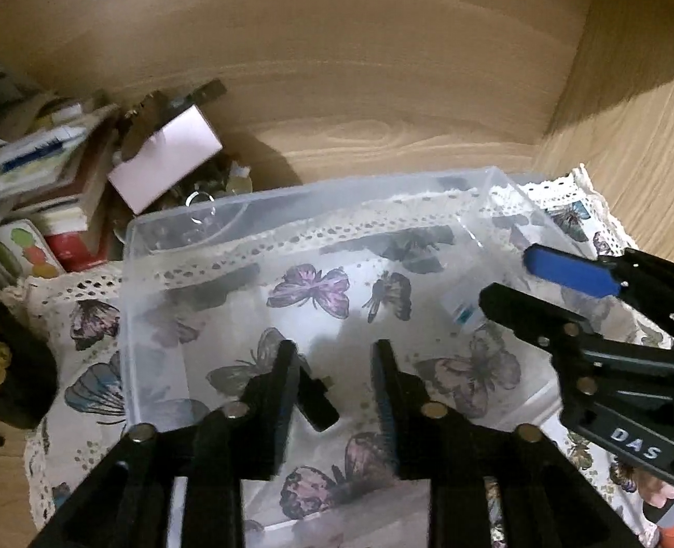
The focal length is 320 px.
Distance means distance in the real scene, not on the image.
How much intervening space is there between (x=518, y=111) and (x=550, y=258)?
28.7cm

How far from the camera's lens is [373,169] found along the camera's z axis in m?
0.32

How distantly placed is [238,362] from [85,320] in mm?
109

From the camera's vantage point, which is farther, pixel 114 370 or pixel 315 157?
pixel 315 157

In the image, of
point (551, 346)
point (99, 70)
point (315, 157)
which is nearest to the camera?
point (551, 346)

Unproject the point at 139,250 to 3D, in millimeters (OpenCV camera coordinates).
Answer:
(-97, -11, 135)

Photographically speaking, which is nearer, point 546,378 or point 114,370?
point 114,370

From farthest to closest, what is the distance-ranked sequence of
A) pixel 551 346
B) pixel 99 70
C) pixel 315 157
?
pixel 315 157
pixel 99 70
pixel 551 346

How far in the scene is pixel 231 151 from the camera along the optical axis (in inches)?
9.87

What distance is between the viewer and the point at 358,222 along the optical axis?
251mm

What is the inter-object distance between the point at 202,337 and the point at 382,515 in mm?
147

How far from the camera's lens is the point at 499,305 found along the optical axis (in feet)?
0.43

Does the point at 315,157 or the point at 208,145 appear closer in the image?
the point at 208,145

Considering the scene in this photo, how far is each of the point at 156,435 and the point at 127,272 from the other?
83 millimetres

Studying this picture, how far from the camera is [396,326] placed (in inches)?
8.12

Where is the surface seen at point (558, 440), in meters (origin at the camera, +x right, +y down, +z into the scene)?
(0.151, 0.114, 0.156)

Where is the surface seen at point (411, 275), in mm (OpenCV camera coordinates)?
(56, 1, 236)

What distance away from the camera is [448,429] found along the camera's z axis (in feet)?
0.23

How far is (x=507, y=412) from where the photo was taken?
6.72 inches

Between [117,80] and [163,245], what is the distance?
0.14m

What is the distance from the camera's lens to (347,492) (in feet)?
0.45

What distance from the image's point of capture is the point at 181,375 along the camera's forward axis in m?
0.16

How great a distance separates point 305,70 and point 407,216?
0.15 meters
